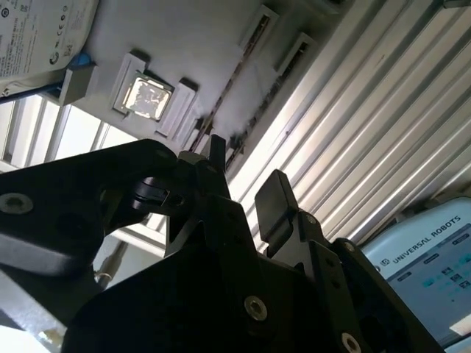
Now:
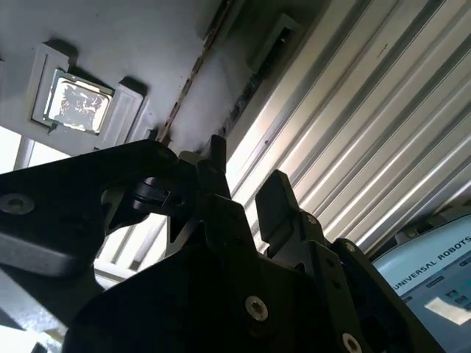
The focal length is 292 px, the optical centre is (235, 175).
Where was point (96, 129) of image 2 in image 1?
[158, 117]
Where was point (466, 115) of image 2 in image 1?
[453, 113]
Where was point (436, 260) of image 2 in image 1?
[430, 237]
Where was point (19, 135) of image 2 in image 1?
[99, 121]
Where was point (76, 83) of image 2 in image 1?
[148, 81]
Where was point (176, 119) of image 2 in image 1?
[219, 110]
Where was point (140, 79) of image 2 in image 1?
[194, 79]
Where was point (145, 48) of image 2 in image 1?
[199, 56]
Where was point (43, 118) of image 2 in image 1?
[122, 107]
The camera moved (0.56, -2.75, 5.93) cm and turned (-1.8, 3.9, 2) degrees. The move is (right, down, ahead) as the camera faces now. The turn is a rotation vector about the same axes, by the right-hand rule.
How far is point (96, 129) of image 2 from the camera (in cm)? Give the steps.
Same point in image 1: (158, 117)
Lens distortion: small
Without the rotation = (158, 117) rotated by (1.8, -3.9, -2) degrees = (134, 109)
Disparity in x = 134 - 96 = 38 px
Pixels from centre = 134 - 235 = -101 px
Depth = (focal length * move right - pixels from centre * move ahead) / disparity = (292 * 0.56 - (-101) * 5.93) / 38 = (163.52 - (-598.93)) / 38 = 762.45 / 38 = 20.1 cm
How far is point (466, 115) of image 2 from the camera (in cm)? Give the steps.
Same point in image 1: (453, 113)
Lens distortion: small
Without the rotation = (453, 113) rotated by (1.8, -3.9, -2) degrees = (423, 99)
Disparity in x = 423 - 466 = -43 px
Pixels from centre = 423 - 235 = 188 px
Depth = (focal length * move right - pixels from centre * move ahead) / disparity = (292 * 0.56 - 188 * 5.93) / (-43) = (163.52 - 1114.84) / (-43) = -951.32 / (-43) = 22.1 cm
